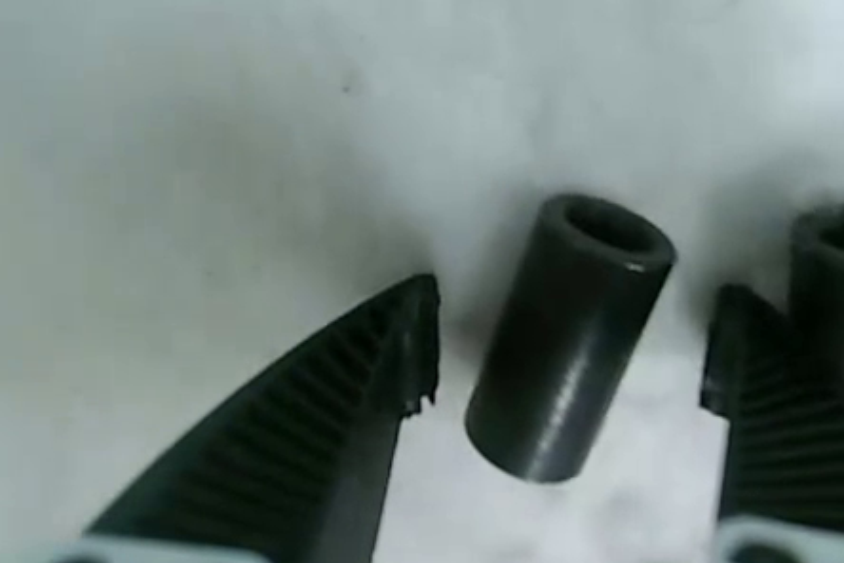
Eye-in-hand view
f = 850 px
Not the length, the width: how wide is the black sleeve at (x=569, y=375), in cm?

1.9 cm

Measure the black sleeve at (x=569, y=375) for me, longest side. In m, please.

0.040 m

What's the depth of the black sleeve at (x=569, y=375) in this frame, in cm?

11.5 cm

